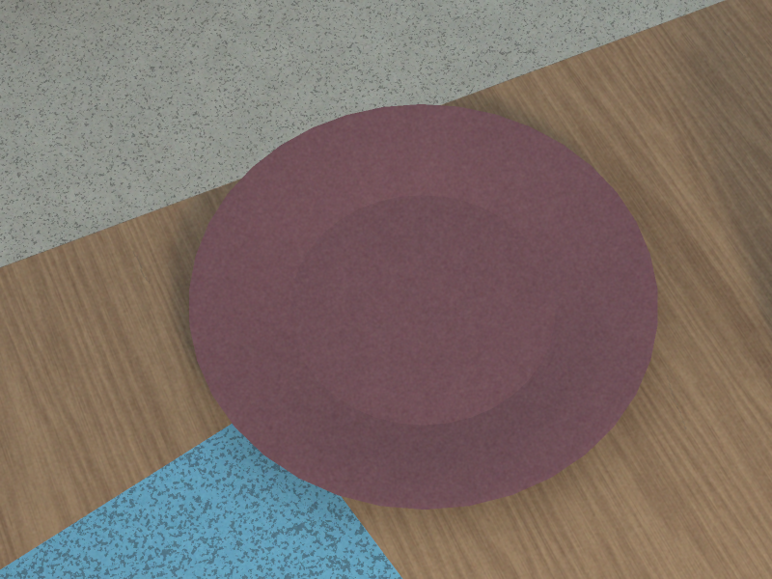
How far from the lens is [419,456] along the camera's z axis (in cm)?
73.7

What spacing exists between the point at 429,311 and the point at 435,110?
13.0 cm

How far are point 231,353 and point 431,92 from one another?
1.357m

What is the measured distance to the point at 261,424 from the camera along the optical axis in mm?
740

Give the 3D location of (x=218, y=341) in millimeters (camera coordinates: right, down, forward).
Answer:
(-91, 28, 766)

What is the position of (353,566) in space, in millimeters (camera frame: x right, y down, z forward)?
(-16, 142, 717)

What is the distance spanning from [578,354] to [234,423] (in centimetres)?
19.0

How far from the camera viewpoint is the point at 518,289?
0.795 m

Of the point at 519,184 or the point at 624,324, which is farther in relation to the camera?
the point at 519,184

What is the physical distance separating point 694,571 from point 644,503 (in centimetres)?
4.3

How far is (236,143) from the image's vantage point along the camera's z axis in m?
2.029

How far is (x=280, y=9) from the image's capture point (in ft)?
7.084

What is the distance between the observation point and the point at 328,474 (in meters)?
0.724

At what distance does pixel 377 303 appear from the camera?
792 millimetres

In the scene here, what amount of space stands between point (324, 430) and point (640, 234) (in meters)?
0.211

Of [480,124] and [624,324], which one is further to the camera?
[480,124]

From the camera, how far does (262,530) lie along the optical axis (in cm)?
72.8

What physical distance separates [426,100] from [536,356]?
1329mm

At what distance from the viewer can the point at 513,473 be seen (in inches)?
28.48

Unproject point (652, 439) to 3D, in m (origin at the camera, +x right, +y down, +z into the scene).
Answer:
(0.143, 0.080, 0.752)
